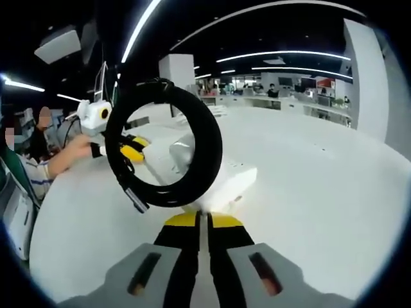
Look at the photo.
Q1. I'd like to know the distance between point <229, 69> and point <165, 99>. Measure in meters. Reply in plain English.
A1. Straight line: 5.9 m.

Q2. please estimate depth for point <259, 111>
Measure in meters. Reply in plain English.
A2. That's 0.7 m.

Q3. the depth at point <229, 69> in meters? Reply in plain English.
A3. I'd estimate 4.7 m.

Q4. How far do you reckon point <259, 111> is from point <224, 59> in meters? Reply in plain English.
A4. Estimated: 5.0 m.

Q5. What's the distance between point <240, 67> and point <155, 111> in meters? Reply in plain English.
A5. They're about 4.5 m apart.

Q6. Which sits closer to the camera, point <165, 99> or point <224, 59>, in this frame? Reply in plain English.
A6. Point <165, 99> is closest.

Q7. I'd like the distance from the camera to point <240, 67>. Measure in meters. Reply in plain English.
A7. Close to 4.6 m.

Q8. Range to point <155, 111> in meters? Reply in plain English.
A8. Point <155, 111> sits about 2.0 m away.

